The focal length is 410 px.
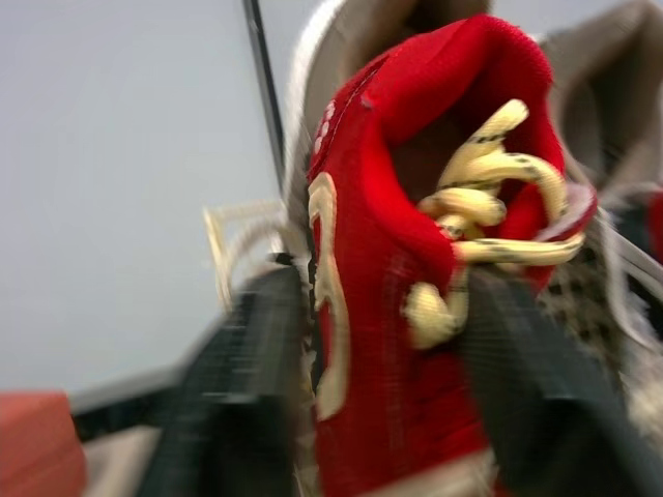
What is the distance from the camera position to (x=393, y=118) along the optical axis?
0.277 feet

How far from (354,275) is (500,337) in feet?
0.097

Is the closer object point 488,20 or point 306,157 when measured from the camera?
point 488,20

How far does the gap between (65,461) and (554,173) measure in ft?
1.312

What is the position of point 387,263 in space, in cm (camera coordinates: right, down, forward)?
(1.0, 0.4, 7.8)

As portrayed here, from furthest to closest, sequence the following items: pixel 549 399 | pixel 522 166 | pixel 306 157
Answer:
1. pixel 306 157
2. pixel 522 166
3. pixel 549 399

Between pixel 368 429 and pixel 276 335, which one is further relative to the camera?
pixel 368 429

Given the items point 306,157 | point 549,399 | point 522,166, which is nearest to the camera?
point 549,399

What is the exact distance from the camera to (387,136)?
8.6 centimetres

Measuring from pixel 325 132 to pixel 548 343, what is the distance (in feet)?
0.224

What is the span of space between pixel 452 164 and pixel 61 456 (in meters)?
0.383

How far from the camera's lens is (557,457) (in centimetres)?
6.0

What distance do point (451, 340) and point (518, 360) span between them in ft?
0.067

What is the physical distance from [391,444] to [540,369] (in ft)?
0.148

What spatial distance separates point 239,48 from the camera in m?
0.681

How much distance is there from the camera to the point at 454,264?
0.078 metres

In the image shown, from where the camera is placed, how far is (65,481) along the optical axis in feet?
1.044

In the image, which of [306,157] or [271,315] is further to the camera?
[306,157]

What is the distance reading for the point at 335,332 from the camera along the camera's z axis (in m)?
0.095

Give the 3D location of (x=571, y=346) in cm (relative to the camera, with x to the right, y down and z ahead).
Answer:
(3.8, 1.6, 6.5)

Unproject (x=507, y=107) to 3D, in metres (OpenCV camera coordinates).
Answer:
(0.037, -0.029, 0.086)

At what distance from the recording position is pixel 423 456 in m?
0.090

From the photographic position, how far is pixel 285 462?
6.2 centimetres
